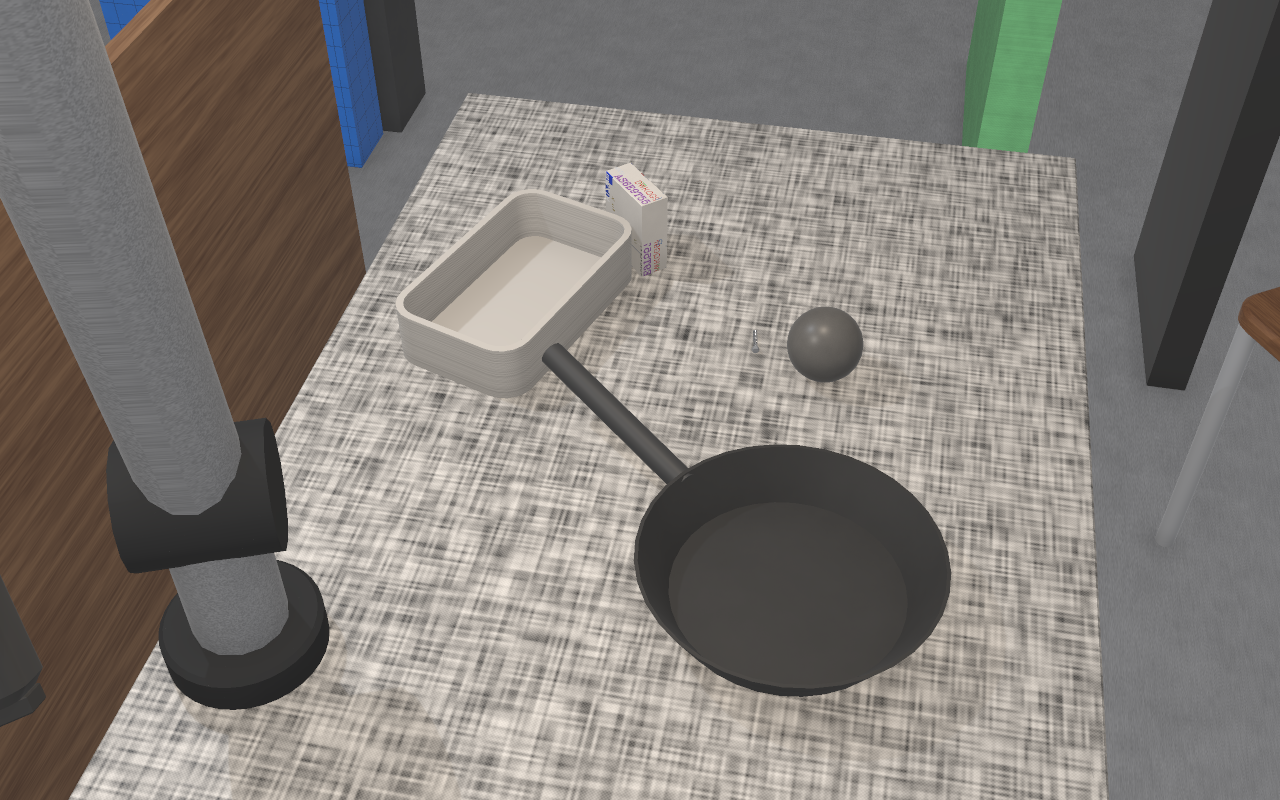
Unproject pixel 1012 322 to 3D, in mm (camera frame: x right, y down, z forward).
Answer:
(357, -74, 1308)

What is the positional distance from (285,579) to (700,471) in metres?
0.335

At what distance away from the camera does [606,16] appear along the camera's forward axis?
3315mm

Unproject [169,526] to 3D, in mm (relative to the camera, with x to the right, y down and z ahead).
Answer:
(-301, 81, 874)

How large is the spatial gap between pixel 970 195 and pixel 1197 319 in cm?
95.6

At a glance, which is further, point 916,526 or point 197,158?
point 197,158

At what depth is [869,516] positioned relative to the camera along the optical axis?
1.109 metres

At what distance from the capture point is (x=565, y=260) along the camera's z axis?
1.375m

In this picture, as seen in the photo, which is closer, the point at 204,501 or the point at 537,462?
the point at 204,501

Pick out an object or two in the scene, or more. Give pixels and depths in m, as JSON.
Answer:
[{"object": "ball", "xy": [825, 344], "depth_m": 1.199}, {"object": "bin", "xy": [515, 291], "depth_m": 1.338}]

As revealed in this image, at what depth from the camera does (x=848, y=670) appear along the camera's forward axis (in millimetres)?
1011

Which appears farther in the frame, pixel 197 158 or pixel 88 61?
pixel 197 158

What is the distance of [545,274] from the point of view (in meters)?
1.358

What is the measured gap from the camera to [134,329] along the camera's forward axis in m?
0.734

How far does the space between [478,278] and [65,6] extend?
769mm

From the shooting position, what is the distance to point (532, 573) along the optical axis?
42.66 inches

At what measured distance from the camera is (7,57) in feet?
1.922

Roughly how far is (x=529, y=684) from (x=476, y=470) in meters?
0.226
